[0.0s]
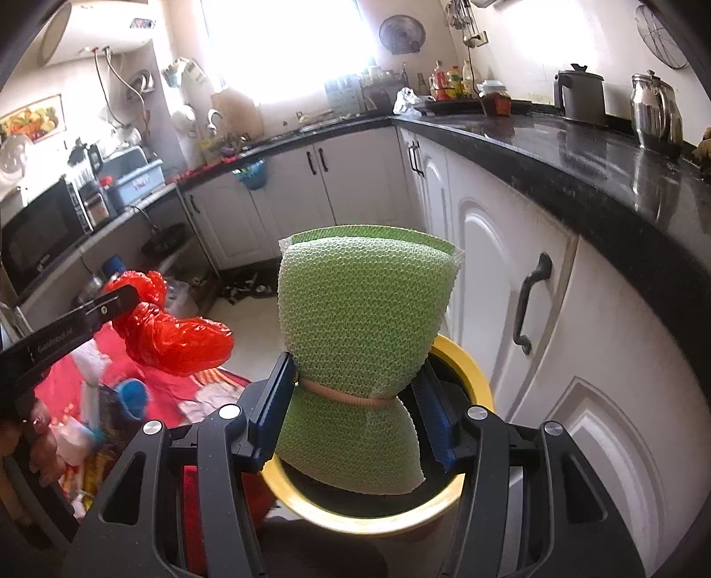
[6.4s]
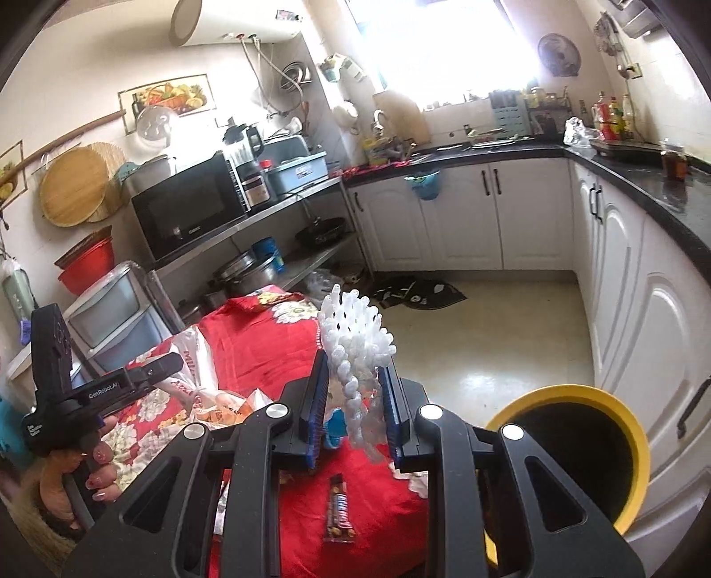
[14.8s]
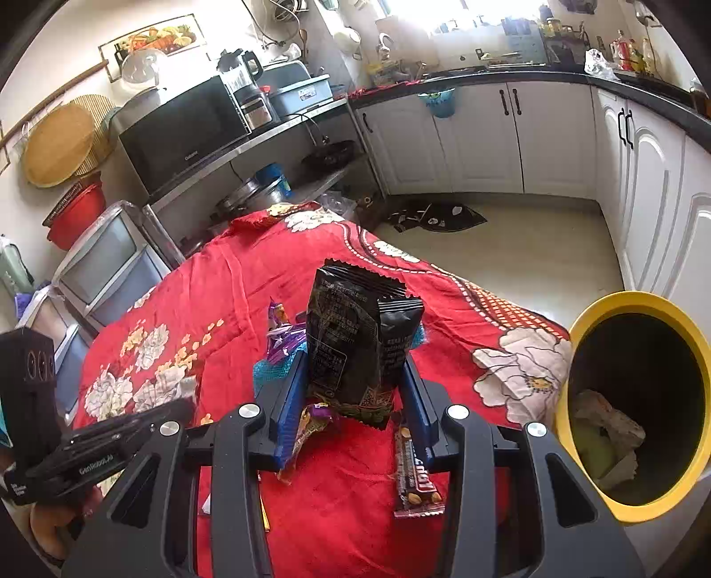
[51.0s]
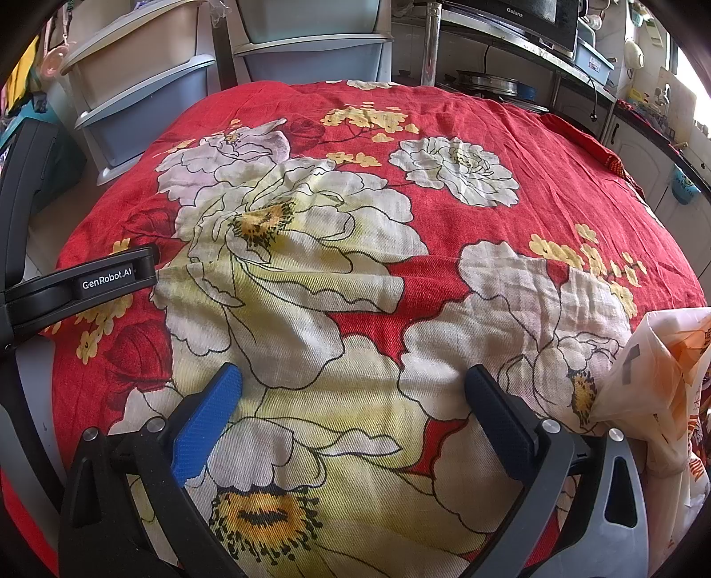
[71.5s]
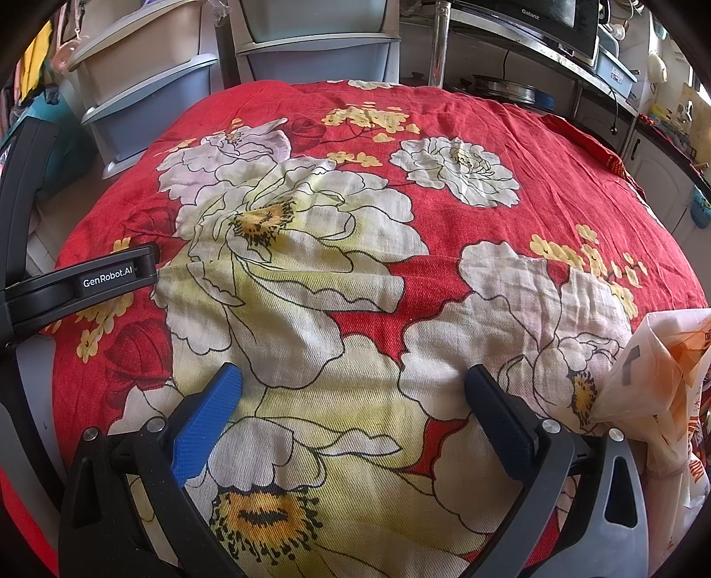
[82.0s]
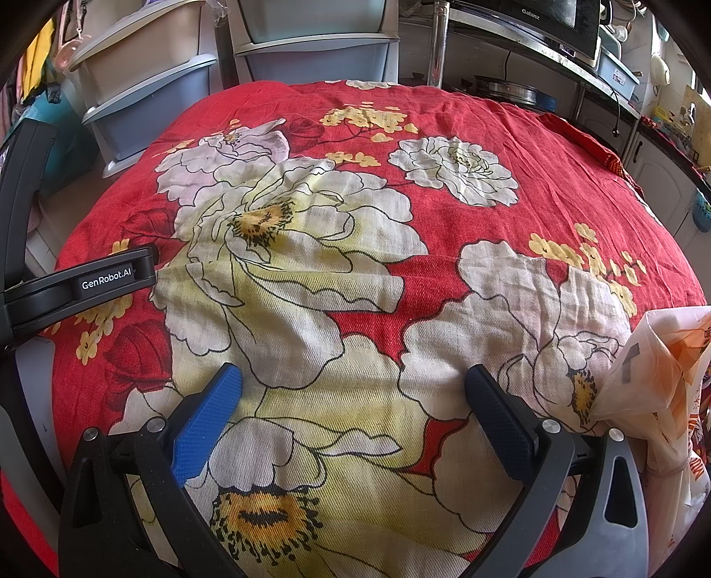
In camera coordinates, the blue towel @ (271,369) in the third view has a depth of 237 millimetres.
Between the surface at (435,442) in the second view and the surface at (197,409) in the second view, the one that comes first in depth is the surface at (435,442) in the second view.
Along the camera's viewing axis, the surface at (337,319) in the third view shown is 109 millimetres out.
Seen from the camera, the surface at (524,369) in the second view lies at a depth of 895 millimetres.
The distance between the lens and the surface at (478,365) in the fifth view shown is 99 millimetres.
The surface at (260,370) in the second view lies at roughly 468 millimetres from the camera.
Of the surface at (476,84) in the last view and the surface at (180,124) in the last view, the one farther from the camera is the surface at (476,84) in the last view.
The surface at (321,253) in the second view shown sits 1498 millimetres from the camera.
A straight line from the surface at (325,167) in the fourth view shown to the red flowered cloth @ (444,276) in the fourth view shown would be 120 millimetres long.
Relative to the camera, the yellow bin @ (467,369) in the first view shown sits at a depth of 288 millimetres.
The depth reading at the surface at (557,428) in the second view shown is 294 millimetres.
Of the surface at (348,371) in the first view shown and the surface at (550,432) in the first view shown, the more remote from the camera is the surface at (348,371) in the first view shown.
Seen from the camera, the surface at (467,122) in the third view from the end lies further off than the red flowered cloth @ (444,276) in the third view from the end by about 136 millimetres.
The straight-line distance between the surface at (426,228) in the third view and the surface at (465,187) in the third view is 328 millimetres.
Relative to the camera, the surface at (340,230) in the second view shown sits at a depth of 1579 millimetres.
